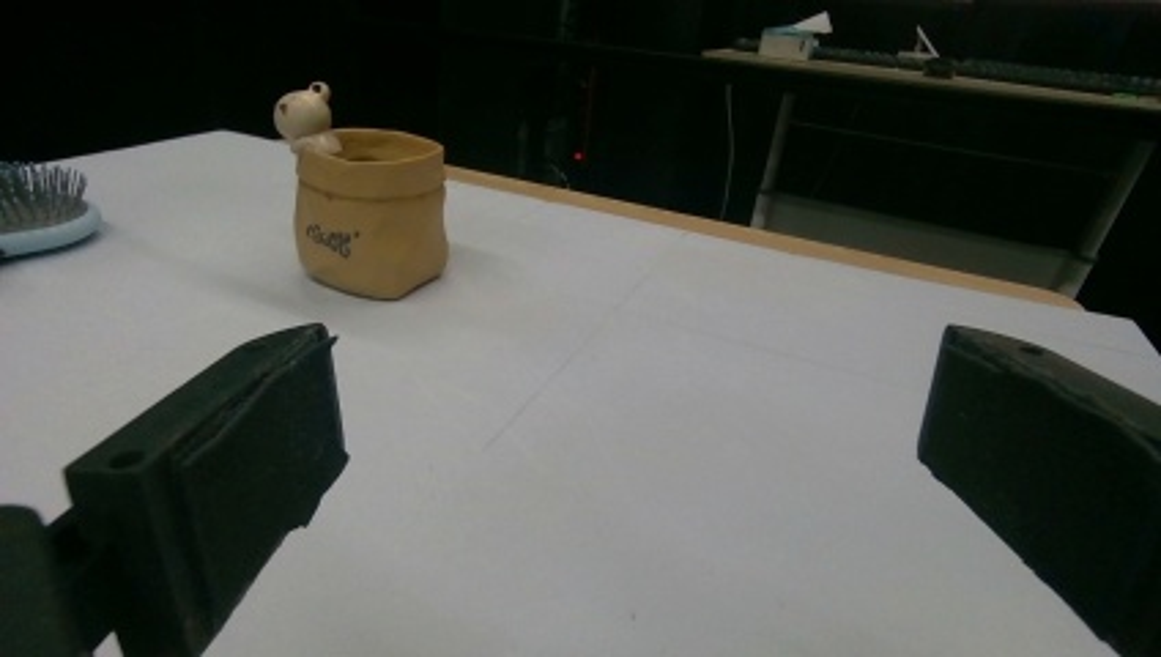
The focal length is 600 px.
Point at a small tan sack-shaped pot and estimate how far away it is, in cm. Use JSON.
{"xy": [368, 201], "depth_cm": 29.9}
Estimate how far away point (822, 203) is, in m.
1.656
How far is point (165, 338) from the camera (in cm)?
28.1
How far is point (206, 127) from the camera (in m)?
1.330
